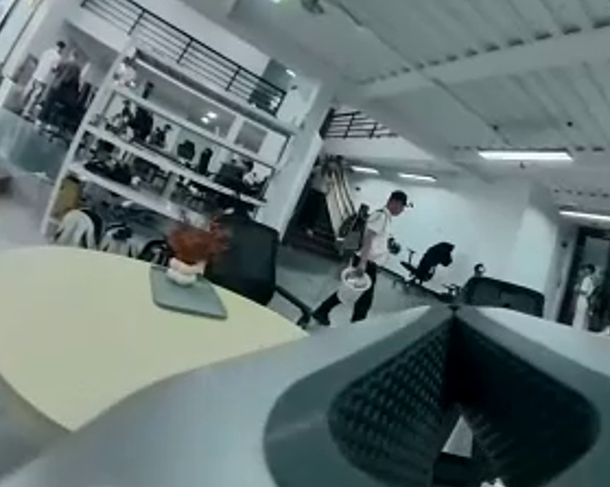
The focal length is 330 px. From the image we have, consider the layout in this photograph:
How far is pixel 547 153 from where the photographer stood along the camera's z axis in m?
2.600

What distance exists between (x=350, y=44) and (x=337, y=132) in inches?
136.87

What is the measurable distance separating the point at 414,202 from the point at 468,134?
2.162 m

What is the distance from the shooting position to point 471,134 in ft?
13.146

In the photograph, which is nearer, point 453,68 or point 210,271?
point 210,271

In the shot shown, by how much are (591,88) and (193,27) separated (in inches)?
361.72

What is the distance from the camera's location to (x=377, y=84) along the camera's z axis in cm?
362.3

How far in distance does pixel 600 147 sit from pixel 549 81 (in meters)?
1.444

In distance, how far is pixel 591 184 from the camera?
3785mm

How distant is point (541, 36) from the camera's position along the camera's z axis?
157.6 centimetres

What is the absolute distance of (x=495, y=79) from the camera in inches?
95.74

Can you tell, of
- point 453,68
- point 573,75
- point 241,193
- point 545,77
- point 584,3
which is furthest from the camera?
point 241,193

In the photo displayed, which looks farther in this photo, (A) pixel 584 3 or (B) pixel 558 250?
(B) pixel 558 250

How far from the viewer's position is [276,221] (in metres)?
4.384

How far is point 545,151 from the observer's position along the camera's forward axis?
2.621 metres

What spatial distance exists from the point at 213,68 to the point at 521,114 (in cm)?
816.7

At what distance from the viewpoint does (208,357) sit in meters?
0.932

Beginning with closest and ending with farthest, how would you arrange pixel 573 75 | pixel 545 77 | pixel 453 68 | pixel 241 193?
pixel 573 75 → pixel 545 77 → pixel 453 68 → pixel 241 193

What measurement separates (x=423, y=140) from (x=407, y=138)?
275 mm

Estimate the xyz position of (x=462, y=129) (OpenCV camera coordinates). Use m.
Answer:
(2.099, -1.524, 4.000)

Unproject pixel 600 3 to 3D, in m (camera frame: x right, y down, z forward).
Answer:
(1.615, -1.353, 1.019)

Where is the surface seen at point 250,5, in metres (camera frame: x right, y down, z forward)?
(-0.820, -2.542, 3.269)

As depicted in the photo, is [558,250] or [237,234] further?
[558,250]
